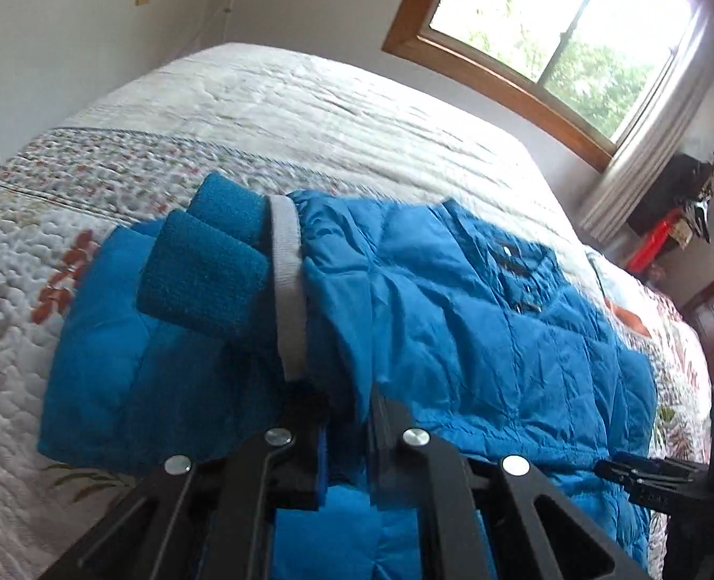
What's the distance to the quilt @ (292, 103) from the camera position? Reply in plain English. 50.2 cm from the camera.
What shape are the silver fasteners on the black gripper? Round
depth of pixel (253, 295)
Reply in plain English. Depth: 10.4 cm.
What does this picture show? A black gripper is at a folded blue quilted garment with a grey band around part of it, lying on a patterned quilted bed cover near a wood-framed window.
